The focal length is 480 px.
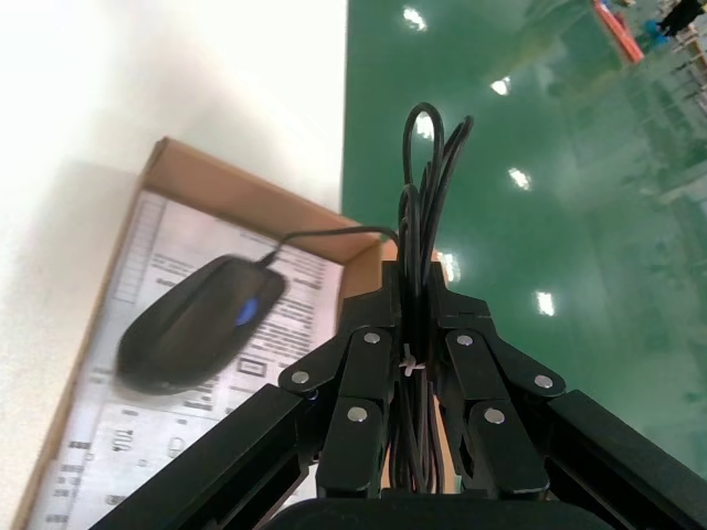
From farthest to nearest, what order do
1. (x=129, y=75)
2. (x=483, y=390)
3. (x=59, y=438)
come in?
(x=129, y=75)
(x=59, y=438)
(x=483, y=390)

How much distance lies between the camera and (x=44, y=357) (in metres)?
0.27

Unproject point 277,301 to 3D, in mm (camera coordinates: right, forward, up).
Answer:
(-52, 337, -26)

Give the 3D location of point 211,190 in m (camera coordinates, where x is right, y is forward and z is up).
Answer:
(-0.097, 0.337, 0.051)

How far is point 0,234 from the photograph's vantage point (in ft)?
0.93

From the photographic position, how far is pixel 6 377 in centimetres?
25.9

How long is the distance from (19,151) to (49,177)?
0.02m

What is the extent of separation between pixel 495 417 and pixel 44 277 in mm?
285

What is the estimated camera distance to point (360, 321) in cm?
12.3

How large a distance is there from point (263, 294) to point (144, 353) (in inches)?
3.14

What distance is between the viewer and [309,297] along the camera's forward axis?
0.38m

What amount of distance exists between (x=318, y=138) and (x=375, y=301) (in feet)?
1.16

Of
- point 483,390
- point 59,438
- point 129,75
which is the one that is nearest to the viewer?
point 483,390

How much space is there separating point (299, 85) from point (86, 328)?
0.989ft

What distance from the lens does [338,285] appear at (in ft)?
1.31

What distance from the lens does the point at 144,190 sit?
1.102ft

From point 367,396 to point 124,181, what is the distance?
11.67 inches

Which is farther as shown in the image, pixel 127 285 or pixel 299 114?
pixel 299 114

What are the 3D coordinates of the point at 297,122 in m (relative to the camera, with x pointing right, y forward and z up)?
(-0.051, 0.451, 0.132)

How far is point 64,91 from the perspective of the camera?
0.33m

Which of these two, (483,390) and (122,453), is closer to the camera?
(483,390)

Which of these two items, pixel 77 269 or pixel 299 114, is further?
pixel 299 114

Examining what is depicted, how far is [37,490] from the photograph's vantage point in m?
0.25
